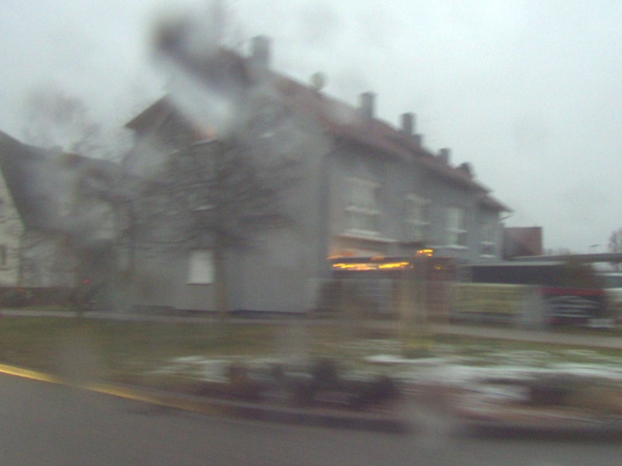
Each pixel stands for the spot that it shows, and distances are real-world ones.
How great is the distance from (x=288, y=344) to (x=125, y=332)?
5.99 m

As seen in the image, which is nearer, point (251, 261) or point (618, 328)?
point (618, 328)

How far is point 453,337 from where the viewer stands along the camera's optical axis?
12690mm

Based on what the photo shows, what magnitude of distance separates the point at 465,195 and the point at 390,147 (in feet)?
28.9

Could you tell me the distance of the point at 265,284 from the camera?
909 inches

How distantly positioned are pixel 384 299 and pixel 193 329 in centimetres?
623

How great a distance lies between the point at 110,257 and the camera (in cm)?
3701

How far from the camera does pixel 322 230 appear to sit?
21527 millimetres

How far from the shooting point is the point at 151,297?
89.4 ft

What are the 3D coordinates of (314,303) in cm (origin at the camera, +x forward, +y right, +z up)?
(2100, 15, -243)

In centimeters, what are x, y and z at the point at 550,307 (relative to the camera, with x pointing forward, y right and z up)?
(1519, 629, -190)

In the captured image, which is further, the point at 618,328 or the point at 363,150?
the point at 363,150

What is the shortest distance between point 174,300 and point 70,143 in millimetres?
8129

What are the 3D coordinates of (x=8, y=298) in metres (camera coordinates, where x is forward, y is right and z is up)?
(32.77, -16.47, -3.50)

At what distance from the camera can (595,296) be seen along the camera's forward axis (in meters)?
14.6

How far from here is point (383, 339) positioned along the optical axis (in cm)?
1273

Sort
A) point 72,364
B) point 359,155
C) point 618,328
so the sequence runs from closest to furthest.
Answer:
point 72,364
point 618,328
point 359,155

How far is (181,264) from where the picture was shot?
2524 centimetres

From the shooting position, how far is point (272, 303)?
22.8 metres

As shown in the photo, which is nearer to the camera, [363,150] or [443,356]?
[443,356]

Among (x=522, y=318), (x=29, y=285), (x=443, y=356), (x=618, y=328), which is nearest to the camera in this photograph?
(x=443, y=356)

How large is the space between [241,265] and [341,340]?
11.7 metres

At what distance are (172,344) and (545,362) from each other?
24.8 feet
